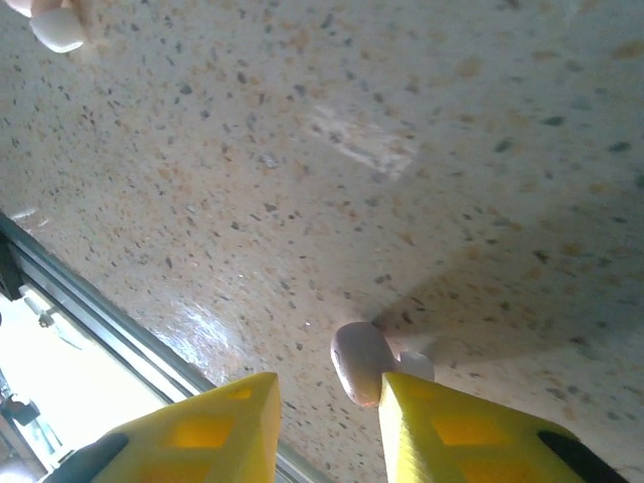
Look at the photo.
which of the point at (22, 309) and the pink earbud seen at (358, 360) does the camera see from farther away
The point at (22, 309)

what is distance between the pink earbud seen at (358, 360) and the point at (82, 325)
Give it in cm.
23.9 centimeters

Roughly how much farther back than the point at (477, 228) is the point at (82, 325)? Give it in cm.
18.5 centimeters

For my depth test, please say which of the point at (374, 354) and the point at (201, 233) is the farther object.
The point at (201, 233)

